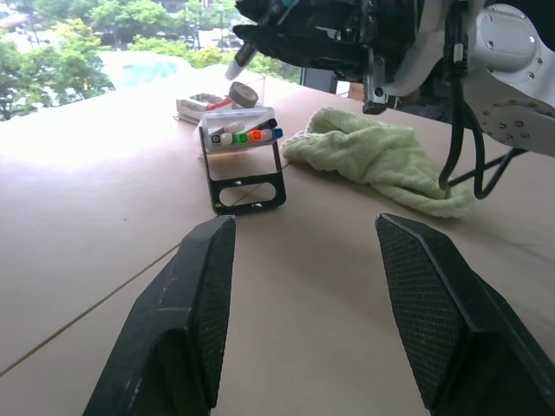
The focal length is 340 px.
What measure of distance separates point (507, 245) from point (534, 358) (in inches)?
13.78

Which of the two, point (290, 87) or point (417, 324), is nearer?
point (417, 324)

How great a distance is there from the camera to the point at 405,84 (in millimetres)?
217

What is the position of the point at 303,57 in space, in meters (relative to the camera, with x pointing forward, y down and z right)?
(0.223, -0.099, 0.018)

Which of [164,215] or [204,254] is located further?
[164,215]

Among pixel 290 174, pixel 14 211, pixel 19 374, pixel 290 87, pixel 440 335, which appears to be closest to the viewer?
pixel 440 335

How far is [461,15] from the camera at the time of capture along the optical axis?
17.6cm

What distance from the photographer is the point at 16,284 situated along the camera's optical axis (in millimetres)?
256

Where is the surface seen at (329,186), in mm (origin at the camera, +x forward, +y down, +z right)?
(412, -26, 65)

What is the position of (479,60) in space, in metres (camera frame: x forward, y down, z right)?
(0.203, -0.090, 0.123)

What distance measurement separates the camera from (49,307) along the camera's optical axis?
0.794 feet

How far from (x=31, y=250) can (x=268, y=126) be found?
0.24 m

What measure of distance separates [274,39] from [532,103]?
16.9 cm

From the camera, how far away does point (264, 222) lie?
0.35 m

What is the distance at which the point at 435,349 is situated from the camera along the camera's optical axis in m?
0.07

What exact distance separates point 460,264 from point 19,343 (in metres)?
0.26

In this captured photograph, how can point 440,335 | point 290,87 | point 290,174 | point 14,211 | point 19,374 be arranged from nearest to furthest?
1. point 440,335
2. point 19,374
3. point 14,211
4. point 290,174
5. point 290,87

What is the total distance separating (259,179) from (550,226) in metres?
0.33

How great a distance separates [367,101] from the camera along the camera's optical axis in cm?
22.0

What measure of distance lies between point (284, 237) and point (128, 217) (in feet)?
0.50

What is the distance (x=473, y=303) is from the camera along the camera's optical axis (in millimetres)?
62

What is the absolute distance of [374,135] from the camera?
40.8 cm

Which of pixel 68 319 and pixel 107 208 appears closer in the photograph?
pixel 68 319
